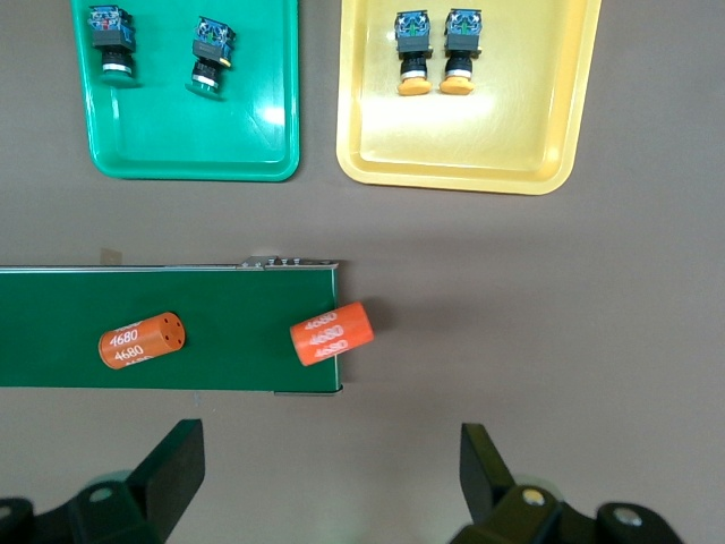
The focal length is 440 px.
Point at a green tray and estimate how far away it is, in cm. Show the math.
Position in the image: (152, 130)
Edge pixels: (83, 90), (297, 90)
Apparent span = 297 - 83 = 214 px
Physical span ≈ 25.1 cm
Depth = focal length * physical span / apparent span = 440 * 25.1 / 214 = 51.6 cm
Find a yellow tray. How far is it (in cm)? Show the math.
Position in the image: (502, 138)
Edge pixels: (339, 89), (583, 98)
Apparent span = sqrt((583 - 339)^2 + (98 - 89)^2) = 244 px
Physical span ≈ 27.0 cm
Depth = focal length * physical span / apparent span = 440 * 27.0 / 244 = 48.7 cm
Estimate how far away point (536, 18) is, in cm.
47.7
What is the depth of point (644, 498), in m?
0.605
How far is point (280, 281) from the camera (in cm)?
49.5
